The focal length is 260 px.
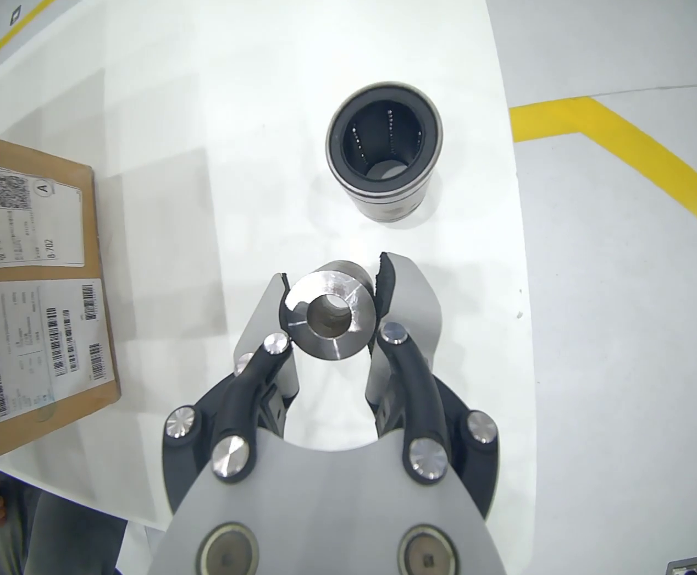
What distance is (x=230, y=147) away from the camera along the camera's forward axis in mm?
198

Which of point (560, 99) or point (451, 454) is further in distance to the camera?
point (560, 99)

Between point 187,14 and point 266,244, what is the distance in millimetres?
228

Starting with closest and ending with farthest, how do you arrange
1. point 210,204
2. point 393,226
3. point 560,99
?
point 393,226
point 210,204
point 560,99

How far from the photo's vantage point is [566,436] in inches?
26.83

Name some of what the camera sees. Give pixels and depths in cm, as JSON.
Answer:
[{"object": "black-lined linear bearing", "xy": [383, 155], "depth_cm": 16.6}, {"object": "short metal sleeve", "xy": [331, 318], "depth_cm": 10.6}]

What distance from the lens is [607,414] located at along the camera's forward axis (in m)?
0.655

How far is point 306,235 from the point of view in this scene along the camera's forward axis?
0.190 m

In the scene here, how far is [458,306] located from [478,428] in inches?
4.29

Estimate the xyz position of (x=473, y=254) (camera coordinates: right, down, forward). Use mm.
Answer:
(79, -21, 166)

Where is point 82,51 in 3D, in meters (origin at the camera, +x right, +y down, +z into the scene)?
(-0.289, -0.257, 0.227)

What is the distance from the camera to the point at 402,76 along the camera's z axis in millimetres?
164

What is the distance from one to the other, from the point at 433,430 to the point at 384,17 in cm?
24.4

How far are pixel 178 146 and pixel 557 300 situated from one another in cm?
85.0

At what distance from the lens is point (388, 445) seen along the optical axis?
0.209ft

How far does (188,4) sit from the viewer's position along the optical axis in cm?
19.8

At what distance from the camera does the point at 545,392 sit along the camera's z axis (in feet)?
2.267

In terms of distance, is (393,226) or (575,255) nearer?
(393,226)
